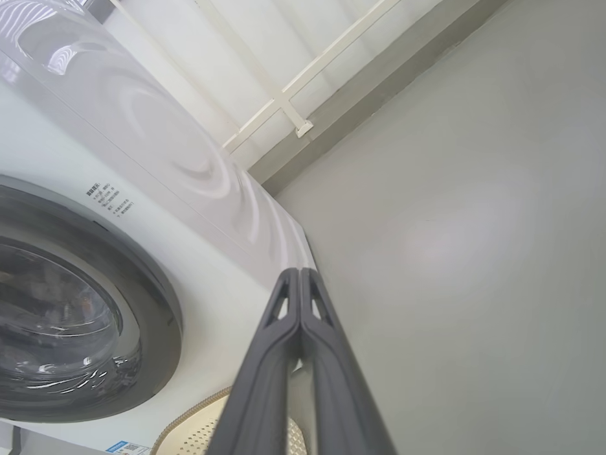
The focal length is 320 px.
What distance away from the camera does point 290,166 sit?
1299 mm

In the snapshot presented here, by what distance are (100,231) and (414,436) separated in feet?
1.655

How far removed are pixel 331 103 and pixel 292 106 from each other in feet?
0.606

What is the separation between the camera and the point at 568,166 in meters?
0.569

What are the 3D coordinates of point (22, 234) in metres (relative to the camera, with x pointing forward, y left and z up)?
(0.362, 0.338, -0.008)

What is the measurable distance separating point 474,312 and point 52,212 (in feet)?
1.960

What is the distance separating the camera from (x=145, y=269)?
1.344 feet

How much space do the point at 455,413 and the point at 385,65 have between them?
123.0 cm

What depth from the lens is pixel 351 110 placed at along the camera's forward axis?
1266 mm

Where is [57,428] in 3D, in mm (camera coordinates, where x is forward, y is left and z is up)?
(602, 519, -421)

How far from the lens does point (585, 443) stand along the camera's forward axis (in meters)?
0.318

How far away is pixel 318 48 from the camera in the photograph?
1.299 meters

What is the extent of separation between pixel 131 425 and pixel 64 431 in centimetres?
13.8

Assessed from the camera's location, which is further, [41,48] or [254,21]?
[254,21]

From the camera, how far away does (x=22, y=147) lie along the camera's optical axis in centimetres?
33.2

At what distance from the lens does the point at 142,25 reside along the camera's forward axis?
1.189 m

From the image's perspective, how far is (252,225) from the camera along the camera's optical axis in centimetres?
63.6

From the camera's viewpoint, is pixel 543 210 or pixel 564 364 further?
pixel 543 210

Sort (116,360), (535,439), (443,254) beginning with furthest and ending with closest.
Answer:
(443,254) → (116,360) → (535,439)

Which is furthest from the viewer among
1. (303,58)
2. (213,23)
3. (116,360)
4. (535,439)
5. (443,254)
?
(303,58)

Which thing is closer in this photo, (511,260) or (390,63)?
(511,260)

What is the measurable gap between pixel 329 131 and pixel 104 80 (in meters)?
0.903

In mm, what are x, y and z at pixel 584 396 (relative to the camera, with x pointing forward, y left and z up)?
(347, -321, -191)
